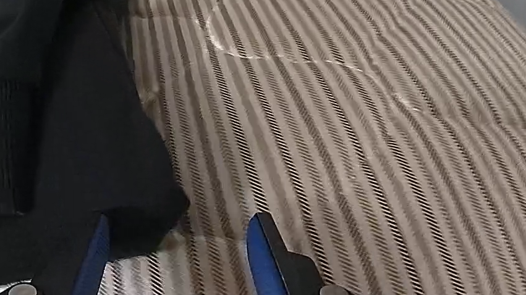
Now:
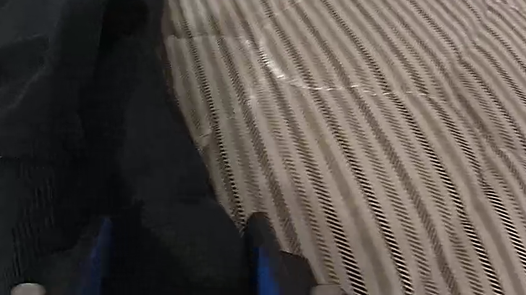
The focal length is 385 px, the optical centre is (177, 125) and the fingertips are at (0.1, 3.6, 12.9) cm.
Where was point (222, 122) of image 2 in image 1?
[167, 82]
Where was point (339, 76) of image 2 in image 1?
[268, 47]
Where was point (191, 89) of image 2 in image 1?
[146, 58]
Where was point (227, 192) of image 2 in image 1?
[166, 138]
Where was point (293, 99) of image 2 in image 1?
[226, 65]
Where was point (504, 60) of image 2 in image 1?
[424, 38]
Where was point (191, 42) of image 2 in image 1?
[151, 21]
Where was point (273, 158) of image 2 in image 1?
[204, 111]
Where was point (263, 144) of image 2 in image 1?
[197, 101]
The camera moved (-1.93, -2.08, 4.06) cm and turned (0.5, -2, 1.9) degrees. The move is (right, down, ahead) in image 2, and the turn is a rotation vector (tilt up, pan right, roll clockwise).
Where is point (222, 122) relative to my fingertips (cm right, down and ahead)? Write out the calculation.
In image 1: (167, 82)
Lens distortion: small
Without the rotation = (167, 82) rotated by (-0.5, 2, -1.9) degrees = (179, 86)
Shift in x = 179 - 222 = -43 px
Pixels from centre = 179 - 177 = 2 px
Depth = (focal length * move right - pixels from centre * move ahead) / shift = (385 * (-1.93) - 2 * 4.06) / (-43) = (-743.05 - 8.12) / (-43) = -751.17 / (-43) = 17.5 cm
Right of the camera = (x - centre x) * depth / focal length = (222 - 177) * 17.5 / 385 = 2.0 cm
Down from the camera = (y - centre y) * depth / focal length = (122 - 125) * 17.5 / 385 = -0.1 cm
From the fingertips = (right, down, depth) - fingertips = (2.0, -0.1, 17.5) - (0.1, 3.6, 12.9) = (1.9, -3.7, 4.6) cm
Would closing now pinch that exact spot? no
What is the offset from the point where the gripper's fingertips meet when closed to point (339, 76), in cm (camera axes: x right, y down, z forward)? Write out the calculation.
In image 1: (268, 47)
Lens distortion: too large to triangulate
Estimated depth: about 17.0 cm
Right of the camera: about 7.7 cm
Down from the camera: about -2.3 cm
From the fingertips = (right, down, depth) - fingertips = (7.7, -2.3, 17.0) - (0.1, 3.6, 12.9) = (7.6, -5.9, 4.1) cm
Would closing now pinch that exact spot? no
